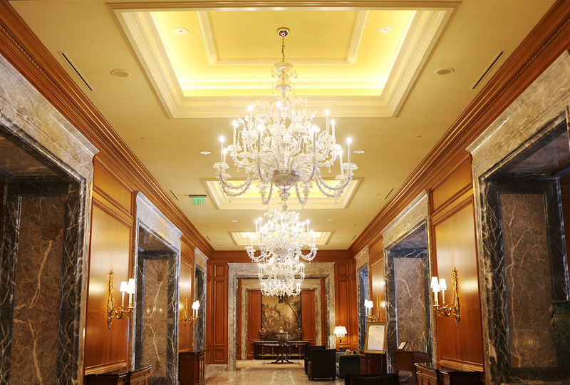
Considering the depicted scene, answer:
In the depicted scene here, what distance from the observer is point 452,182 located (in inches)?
309

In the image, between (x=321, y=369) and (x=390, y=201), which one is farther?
(x=321, y=369)

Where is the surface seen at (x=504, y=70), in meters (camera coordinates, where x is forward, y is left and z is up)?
(5.61, -2.22, 1.24)

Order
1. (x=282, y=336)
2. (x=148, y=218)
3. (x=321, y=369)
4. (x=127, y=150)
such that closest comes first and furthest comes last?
(x=127, y=150), (x=148, y=218), (x=321, y=369), (x=282, y=336)

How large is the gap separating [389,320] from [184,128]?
24.5ft

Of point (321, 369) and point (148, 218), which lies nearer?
point (148, 218)

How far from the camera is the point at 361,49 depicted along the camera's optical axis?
20.7 feet

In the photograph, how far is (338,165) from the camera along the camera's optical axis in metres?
9.48

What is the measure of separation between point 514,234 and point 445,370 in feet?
6.79

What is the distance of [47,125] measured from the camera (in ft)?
18.2

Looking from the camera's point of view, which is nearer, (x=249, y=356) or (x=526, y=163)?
(x=526, y=163)

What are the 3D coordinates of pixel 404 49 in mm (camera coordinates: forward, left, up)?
(5793, -1250, 1496)

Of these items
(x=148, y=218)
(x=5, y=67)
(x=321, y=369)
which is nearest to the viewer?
(x=5, y=67)

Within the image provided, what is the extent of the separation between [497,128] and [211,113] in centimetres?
338

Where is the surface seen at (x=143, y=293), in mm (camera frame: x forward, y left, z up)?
(11930, 3050, -2174)

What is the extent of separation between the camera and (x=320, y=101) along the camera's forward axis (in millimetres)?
6863

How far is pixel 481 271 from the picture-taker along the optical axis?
657 cm

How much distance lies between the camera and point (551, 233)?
6.36 m

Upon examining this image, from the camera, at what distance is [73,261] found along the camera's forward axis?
21.1 feet

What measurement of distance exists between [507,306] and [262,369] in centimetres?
1391

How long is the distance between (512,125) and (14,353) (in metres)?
5.93

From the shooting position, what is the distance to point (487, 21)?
4816mm

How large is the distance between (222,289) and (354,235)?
5503 mm
